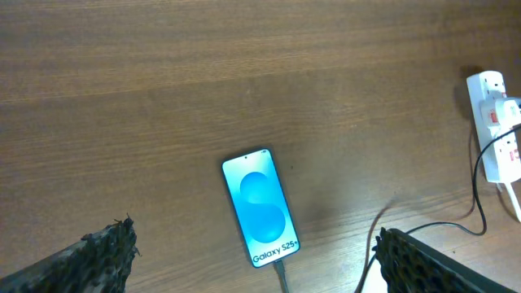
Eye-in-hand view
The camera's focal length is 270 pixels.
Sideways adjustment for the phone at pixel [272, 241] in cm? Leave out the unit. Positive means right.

1.6

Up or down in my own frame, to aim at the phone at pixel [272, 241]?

down

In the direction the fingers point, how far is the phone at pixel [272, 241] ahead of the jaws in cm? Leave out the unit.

20.7

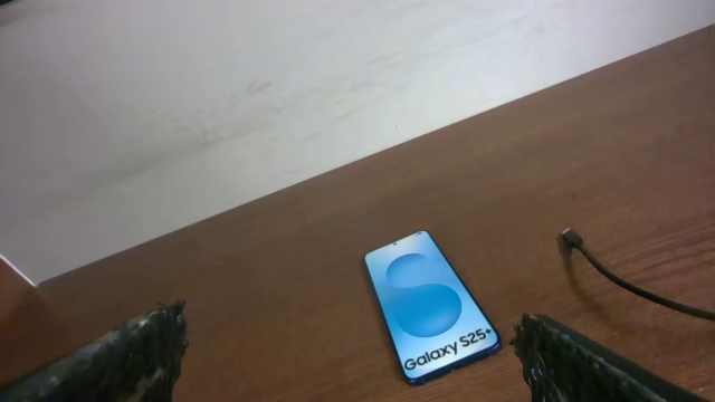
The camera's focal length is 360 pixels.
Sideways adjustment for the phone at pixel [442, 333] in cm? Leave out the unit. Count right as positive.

6.5

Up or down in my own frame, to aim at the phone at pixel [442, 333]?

down

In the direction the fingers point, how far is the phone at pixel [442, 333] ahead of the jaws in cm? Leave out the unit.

13.4

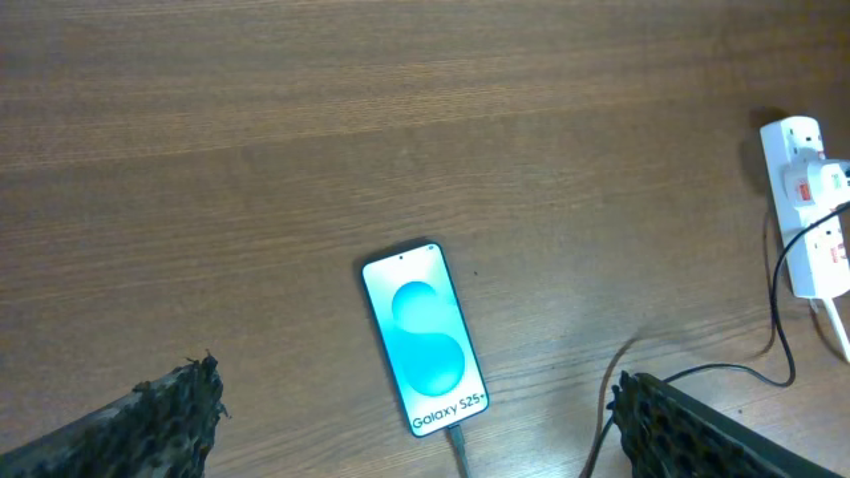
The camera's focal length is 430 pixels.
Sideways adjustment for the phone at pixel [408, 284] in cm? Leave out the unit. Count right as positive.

-1.5

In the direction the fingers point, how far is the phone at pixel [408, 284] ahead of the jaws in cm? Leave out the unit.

24.9

